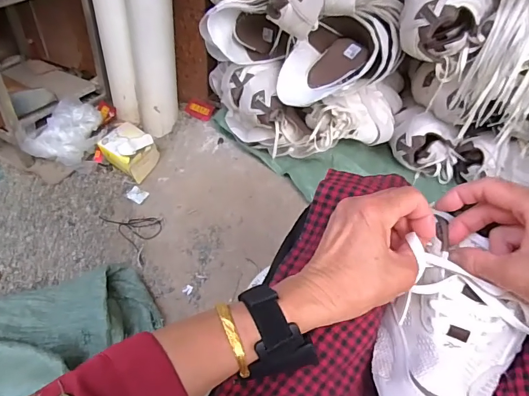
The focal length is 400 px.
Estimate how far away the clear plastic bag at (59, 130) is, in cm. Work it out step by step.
Endpoints: (87, 102), (37, 158)
Actual size: about 20.9 cm
Size in pixels = sqrt((87 - 37)^2 + (158 - 102)^2) = 75 px
Distance = focal length * actual size / size in pixels = 400 * 20.9 / 75 = 111.5 cm
